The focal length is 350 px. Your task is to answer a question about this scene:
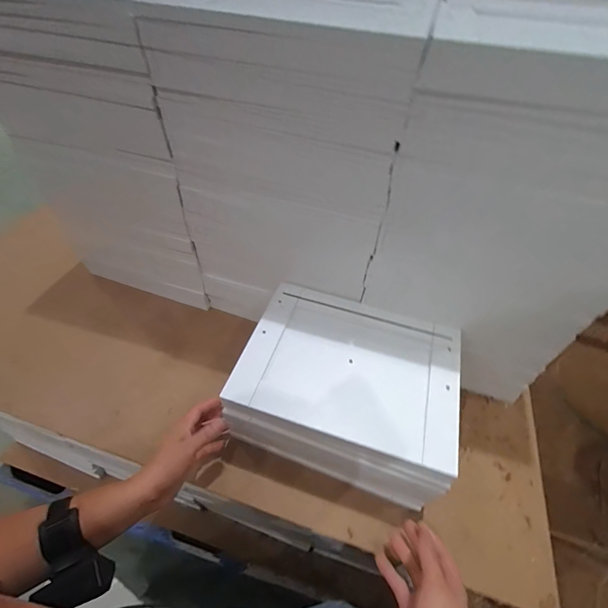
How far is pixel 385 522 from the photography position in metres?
0.462

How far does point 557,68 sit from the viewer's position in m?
0.268

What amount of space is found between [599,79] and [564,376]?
4.322 feet

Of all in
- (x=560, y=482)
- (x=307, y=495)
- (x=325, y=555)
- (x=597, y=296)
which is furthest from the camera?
(x=560, y=482)

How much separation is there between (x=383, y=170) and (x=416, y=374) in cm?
26.3

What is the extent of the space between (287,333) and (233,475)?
216mm

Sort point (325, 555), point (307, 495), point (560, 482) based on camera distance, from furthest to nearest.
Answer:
point (560, 482) → point (325, 555) → point (307, 495)

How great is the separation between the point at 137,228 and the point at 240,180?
25.3 centimetres

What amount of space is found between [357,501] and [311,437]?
0.140 meters

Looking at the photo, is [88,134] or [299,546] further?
[299,546]

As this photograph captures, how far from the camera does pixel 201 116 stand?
16.61 inches

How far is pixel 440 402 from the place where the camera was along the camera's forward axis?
17.13 inches

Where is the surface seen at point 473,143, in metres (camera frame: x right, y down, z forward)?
(0.164, -0.155, 0.334)

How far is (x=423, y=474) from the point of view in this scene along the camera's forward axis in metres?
0.395

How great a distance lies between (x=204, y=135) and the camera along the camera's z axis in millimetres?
436

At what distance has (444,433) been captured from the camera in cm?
40.9

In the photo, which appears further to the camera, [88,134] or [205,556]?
[205,556]

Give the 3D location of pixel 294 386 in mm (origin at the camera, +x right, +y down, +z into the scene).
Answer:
(-12, 106, 445)

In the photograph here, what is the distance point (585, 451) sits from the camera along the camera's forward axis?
1122mm

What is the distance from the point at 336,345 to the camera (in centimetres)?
49.3

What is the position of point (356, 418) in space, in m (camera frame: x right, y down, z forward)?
(0.064, 0.140, 0.423)

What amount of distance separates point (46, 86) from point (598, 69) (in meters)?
0.612

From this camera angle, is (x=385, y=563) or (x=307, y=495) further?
(x=307, y=495)
